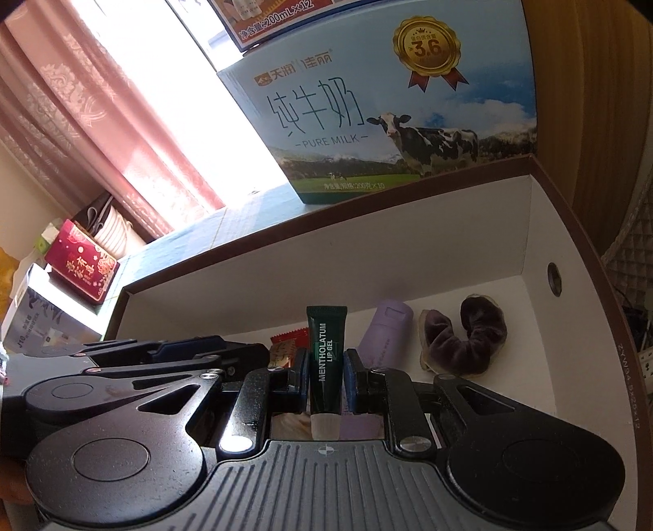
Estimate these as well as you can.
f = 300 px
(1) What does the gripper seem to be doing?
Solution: Picking up or placing a small tube.
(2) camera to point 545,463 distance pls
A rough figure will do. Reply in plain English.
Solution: The camera's distance to point 545,463 comes out to 41 mm.
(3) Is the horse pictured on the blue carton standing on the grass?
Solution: The animal on the carton is a black and white cow, not a horse.
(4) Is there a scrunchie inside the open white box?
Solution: Yes, a scrunchie is lying in the box.
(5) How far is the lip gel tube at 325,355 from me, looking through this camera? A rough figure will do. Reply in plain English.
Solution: The camera depth at the lip gel tube at 325,355 is 129 mm.
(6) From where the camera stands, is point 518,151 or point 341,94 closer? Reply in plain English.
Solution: Measured from the camera, the closer of point 518,151 and point 341,94 is point 518,151.
